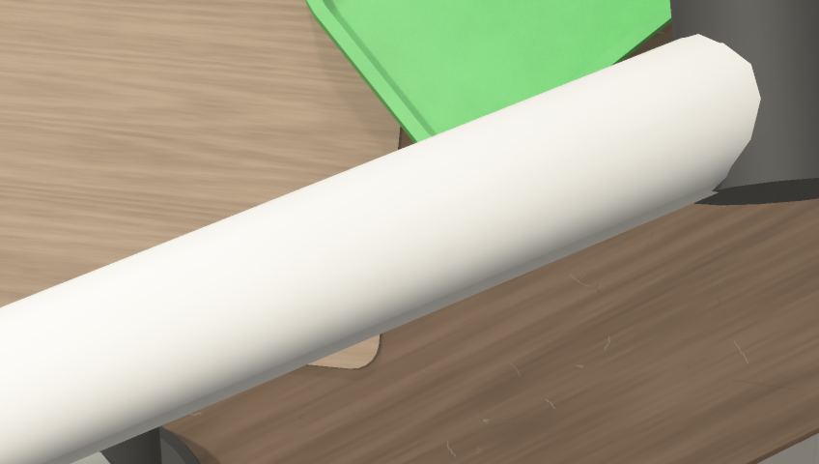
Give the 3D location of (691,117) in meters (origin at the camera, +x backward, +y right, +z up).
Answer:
(-1.025, 0.082, 0.034)

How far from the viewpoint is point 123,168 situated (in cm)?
140.3

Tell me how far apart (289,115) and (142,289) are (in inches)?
17.61

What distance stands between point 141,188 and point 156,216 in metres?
0.013

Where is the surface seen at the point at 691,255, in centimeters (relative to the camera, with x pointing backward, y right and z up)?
(-140.1, 11.3, -0.9)

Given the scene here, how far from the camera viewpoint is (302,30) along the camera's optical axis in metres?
1.408

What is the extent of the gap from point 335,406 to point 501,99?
140 millimetres

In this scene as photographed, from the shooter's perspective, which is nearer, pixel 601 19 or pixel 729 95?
pixel 729 95

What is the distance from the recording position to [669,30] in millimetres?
1411

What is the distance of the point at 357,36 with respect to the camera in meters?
1.405

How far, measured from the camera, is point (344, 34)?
1.392 metres

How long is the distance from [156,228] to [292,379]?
81mm

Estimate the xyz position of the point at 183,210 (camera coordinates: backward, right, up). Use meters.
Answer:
(-1.401, -0.090, 0.009)

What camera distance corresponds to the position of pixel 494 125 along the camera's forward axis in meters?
1.015

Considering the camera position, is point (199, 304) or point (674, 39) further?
point (674, 39)

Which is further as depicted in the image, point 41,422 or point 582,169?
point 582,169

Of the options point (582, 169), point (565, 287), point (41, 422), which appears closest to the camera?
point (41, 422)

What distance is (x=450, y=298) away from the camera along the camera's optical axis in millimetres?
1007

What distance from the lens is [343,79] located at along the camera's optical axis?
4.614 ft

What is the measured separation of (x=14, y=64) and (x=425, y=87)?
165 millimetres

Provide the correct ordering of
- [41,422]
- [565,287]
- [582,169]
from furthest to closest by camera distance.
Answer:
1. [565,287]
2. [582,169]
3. [41,422]

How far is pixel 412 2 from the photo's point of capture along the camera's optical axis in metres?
1.407

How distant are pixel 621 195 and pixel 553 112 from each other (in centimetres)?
3.1
